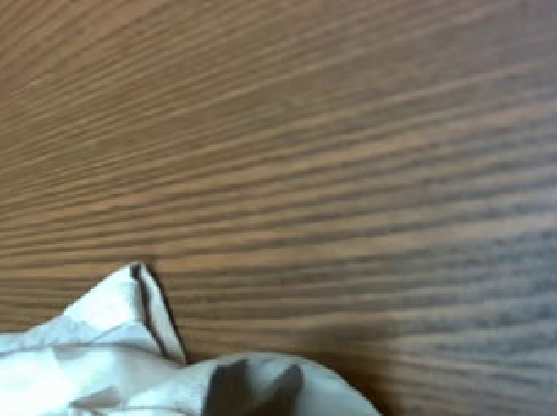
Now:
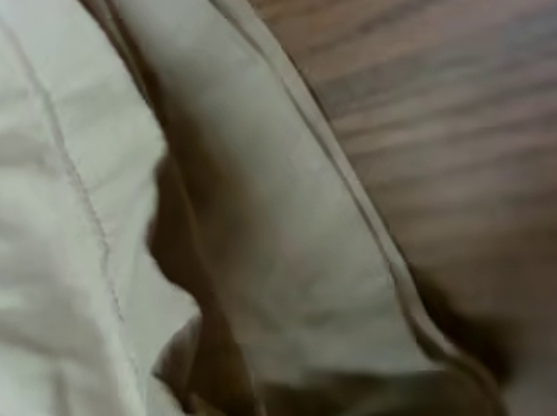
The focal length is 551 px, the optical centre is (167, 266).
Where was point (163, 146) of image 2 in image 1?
out of view
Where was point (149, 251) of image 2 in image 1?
out of view
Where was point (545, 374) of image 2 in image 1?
out of view
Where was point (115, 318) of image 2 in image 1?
out of view
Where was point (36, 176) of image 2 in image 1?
out of view
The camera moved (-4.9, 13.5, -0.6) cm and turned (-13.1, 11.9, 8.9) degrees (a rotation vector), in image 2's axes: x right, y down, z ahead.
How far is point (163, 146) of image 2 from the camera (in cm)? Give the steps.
In image 1: out of view, so can't triangulate
Depth by eye ≈ 18.8 cm
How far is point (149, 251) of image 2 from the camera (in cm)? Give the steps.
In image 1: out of view, so can't triangulate
Depth by eye ≈ 19.5 cm
